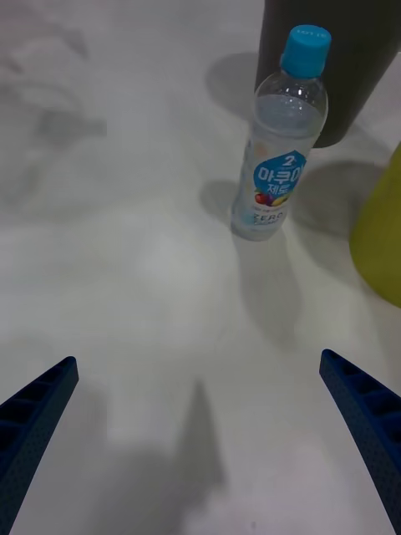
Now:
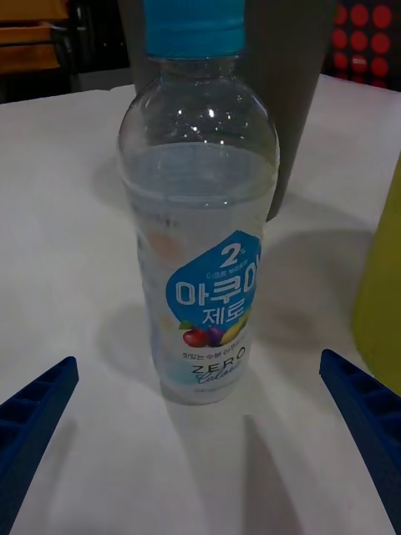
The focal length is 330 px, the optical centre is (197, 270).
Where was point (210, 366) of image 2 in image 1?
[262, 216]
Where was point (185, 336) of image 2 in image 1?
[256, 196]
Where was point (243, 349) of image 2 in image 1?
[281, 213]
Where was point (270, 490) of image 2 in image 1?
[273, 283]
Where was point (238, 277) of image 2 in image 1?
[289, 172]
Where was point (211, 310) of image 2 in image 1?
[272, 185]
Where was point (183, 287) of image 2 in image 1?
[263, 170]
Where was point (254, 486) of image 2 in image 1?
[266, 279]
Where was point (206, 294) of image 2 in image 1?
[272, 176]
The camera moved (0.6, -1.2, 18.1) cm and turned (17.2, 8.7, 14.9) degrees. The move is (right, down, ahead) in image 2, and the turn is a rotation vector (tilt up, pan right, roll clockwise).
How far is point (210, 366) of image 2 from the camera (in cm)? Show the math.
In image 1: (262, 216)
Lens distortion: small
With the camera's turn undone = (262, 216) rotated by (-17.2, -8.7, -14.9) degrees = (208, 307)
Disparity in y = 307 - 366 = -59 px
Pixels from centre = 307 - 270 = 37 px
Depth = (focal length * move down - pixels from centre * move ahead) / disparity = (330 * (-1.2) - 37 * 18.1) / (-59) = (-396 - 669.7) / (-59) = -1065.7 / (-59) = 18.1 cm
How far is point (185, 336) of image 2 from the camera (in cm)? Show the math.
In image 1: (256, 196)
Lens distortion: small
With the camera's turn undone = (256, 196) rotated by (-17.2, -8.7, -14.9) degrees = (197, 290)
Disparity in y = 290 - 336 = -46 px
Pixels from centre = 290 - 270 = 20 px
Depth = (focal length * move down - pixels from centre * move ahead) / disparity = (330 * (-1.2) - 20 * 18.1) / (-46) = (-396 - 362) / (-46) = -758 / (-46) = 16.5 cm
